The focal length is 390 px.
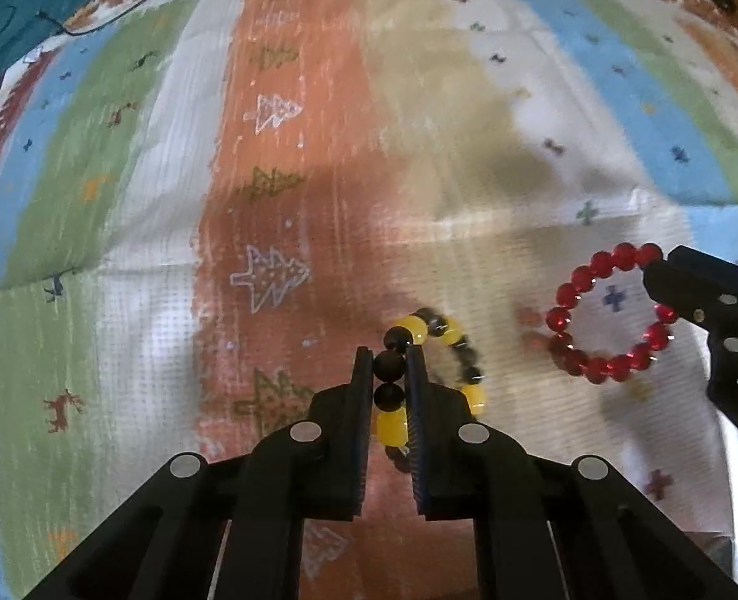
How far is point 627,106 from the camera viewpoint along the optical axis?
10.03 inches

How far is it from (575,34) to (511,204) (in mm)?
278

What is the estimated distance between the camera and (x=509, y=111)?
24.3 cm

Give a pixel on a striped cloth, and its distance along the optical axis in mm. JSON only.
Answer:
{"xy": [129, 165], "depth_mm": 231}

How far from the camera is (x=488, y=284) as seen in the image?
199 millimetres

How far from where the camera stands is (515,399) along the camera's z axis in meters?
0.18

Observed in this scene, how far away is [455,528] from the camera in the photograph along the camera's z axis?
0.15m

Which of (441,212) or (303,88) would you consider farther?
(303,88)

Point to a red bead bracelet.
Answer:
[577,291]

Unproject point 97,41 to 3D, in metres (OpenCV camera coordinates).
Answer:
(-0.351, -0.311, 0.314)

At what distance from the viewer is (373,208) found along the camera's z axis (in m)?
0.21

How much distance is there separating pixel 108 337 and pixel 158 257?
0.06m

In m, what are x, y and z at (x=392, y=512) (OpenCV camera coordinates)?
(0.009, 0.098, 0.158)

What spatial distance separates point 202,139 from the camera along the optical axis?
23.8 centimetres

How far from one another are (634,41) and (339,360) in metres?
0.49

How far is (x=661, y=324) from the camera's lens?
12.5 cm

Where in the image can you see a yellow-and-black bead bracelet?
(448, 335)

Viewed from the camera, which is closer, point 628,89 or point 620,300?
point 620,300

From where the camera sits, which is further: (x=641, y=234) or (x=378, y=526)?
(x=641, y=234)
